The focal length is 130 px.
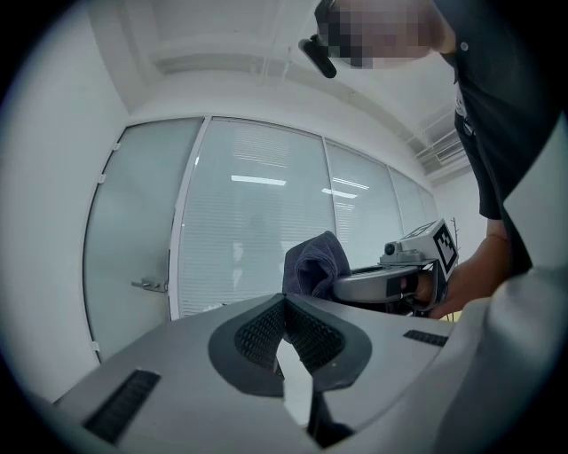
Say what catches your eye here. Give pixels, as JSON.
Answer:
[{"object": "cloth", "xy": [317, 263]}]

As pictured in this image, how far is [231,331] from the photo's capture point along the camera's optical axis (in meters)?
0.056

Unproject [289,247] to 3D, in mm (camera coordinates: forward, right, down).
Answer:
(890, 36, 132)

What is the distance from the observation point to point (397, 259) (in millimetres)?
153

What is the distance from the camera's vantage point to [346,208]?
3.554 feet

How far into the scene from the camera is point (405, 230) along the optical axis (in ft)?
4.299

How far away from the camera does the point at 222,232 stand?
2.573 feet

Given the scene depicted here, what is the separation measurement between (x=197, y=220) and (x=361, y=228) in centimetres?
127.5

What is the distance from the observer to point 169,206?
692mm

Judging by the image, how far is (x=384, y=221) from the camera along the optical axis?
1.215m

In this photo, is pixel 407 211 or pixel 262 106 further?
pixel 407 211

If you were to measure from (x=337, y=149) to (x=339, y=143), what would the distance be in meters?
0.111

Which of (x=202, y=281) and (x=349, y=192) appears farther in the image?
(x=349, y=192)

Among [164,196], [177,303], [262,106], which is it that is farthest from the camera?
[262,106]

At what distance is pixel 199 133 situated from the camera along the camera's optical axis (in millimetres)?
824

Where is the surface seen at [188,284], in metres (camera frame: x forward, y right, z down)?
(0.663, -0.569, 0.333)

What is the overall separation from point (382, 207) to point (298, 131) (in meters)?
1.164

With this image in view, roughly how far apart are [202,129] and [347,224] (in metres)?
1.435
